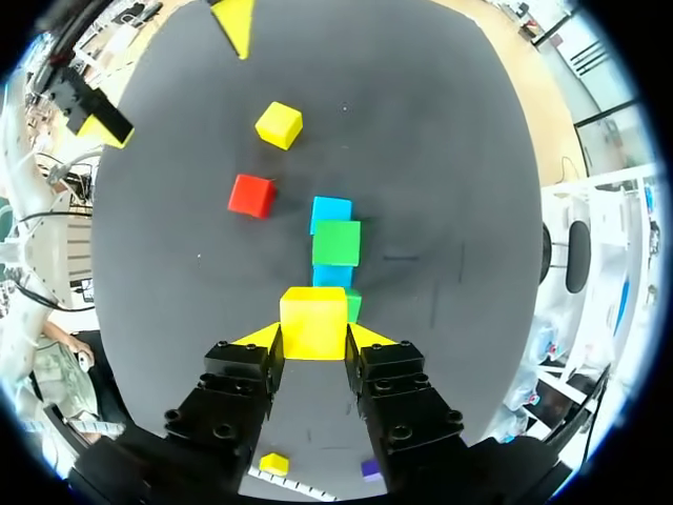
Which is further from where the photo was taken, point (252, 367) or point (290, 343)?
point (290, 343)

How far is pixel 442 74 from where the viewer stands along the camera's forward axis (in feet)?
0.642

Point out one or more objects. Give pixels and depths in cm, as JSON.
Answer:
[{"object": "bright yellow cube", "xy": [313, 323], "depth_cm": 9.6}]

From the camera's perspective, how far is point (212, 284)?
0.652 ft

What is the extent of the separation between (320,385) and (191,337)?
14.9 centimetres

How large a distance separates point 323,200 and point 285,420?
0.252 metres

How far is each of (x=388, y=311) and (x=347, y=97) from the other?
0.226m

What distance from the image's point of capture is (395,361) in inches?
2.46

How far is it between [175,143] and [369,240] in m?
0.240

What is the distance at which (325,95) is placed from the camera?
197 mm

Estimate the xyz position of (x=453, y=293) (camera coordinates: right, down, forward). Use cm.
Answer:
(14.0, 5.1, 20.5)

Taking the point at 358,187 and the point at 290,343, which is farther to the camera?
the point at 358,187

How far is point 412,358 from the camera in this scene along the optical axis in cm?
6.3

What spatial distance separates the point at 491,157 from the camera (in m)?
0.201

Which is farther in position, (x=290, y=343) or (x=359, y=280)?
(x=359, y=280)

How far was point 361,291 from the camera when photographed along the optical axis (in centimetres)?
20.3

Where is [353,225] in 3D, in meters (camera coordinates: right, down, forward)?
(0.020, -0.013, 0.142)

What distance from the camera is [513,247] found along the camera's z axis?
8.05 inches
